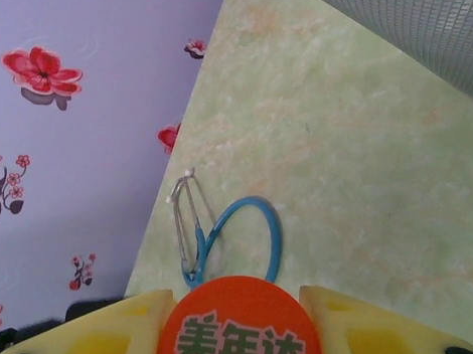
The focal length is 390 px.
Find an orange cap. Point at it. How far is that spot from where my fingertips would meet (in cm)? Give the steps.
Where the fingertips would meet: at (236, 308), depth ≈ 9.3 cm
Orange cap: at (239, 338), depth ≈ 6.3 cm
Ahead = object depth - fingertip depth = 6.3 - 9.3 = -3.0 cm
Right of the fingertips ≈ 0.0 cm
Down from the fingertips ≈ -0.7 cm
Straight-line distance = sqrt(ahead^2 + right^2 + down^2) = sqrt((-3.0)^2 + 0.0^2 + (-0.7)^2) = 3.1 cm
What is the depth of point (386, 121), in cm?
33.2
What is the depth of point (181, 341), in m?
0.064
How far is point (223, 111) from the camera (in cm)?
56.1
